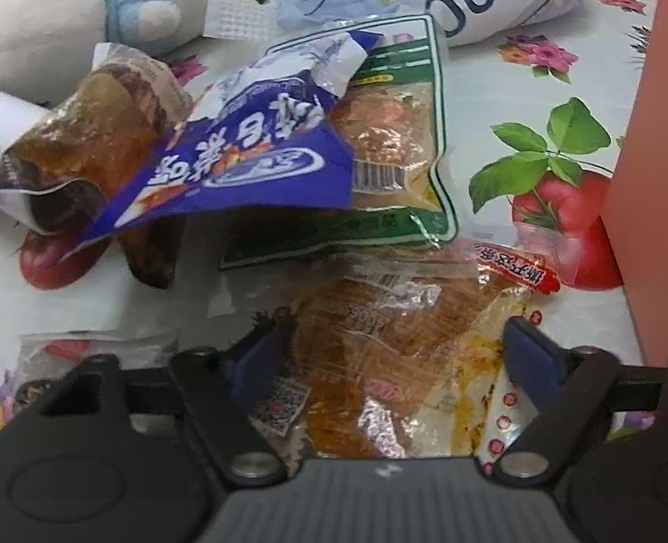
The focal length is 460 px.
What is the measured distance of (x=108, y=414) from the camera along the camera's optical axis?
0.071m

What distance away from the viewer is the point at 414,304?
16.1 centimetres

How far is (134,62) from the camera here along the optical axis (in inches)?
7.50

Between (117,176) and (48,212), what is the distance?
50 millimetres

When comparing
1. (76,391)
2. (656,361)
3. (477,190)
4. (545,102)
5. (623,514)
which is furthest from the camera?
(545,102)

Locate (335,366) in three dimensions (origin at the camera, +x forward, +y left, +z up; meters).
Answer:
(0.155, 0.000, -0.032)

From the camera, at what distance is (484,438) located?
0.134 metres

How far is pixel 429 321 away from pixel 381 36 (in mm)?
150

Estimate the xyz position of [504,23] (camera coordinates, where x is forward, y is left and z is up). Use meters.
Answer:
(0.245, -0.105, 0.155)

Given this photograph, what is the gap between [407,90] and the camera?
0.196 meters

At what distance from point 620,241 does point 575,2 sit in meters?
0.207

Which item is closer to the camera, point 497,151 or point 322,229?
point 322,229

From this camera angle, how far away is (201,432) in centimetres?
6.9

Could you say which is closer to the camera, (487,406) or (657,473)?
(657,473)

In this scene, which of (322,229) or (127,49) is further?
(127,49)

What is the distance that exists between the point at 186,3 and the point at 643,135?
28.3 cm

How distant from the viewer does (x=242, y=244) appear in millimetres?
187

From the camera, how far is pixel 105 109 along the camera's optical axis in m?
0.177

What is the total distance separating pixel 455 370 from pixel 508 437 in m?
0.029

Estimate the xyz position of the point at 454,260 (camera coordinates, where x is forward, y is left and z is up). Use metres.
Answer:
(0.169, -0.045, 0.004)

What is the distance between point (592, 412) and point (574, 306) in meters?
0.103

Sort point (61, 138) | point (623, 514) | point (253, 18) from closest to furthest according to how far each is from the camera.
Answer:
point (623, 514) < point (61, 138) < point (253, 18)

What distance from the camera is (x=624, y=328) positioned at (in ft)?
0.486
